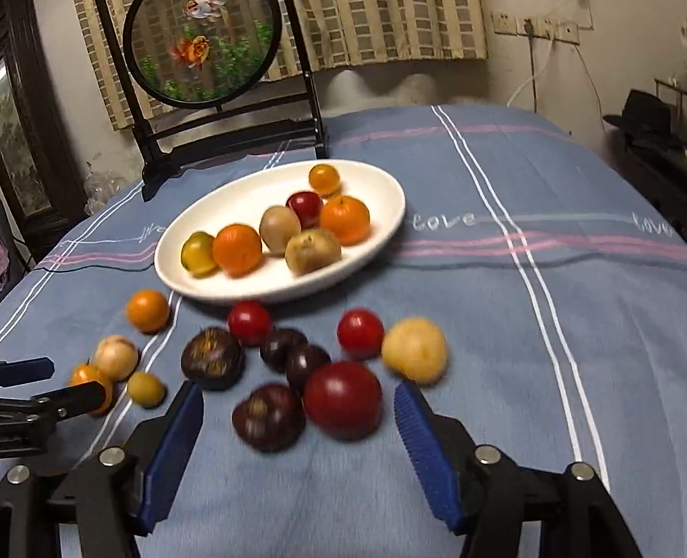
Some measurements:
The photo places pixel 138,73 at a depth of 19 in.
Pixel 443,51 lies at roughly 34 in from the camera.
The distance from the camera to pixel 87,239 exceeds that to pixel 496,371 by 11 in.
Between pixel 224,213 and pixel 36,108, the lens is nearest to pixel 224,213.
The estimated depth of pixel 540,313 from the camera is 9 in.
